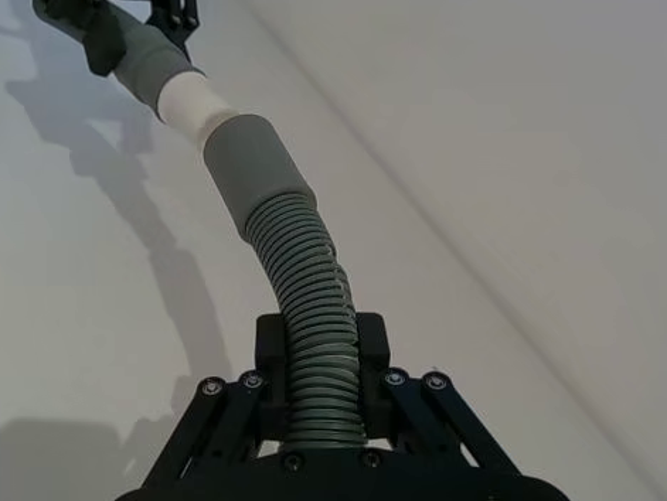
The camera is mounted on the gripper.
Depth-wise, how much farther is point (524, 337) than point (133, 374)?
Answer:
~24 centimetres
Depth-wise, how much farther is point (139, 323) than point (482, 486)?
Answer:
~15 centimetres
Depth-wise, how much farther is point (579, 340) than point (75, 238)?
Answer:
~21 centimetres
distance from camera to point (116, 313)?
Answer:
~26 centimetres
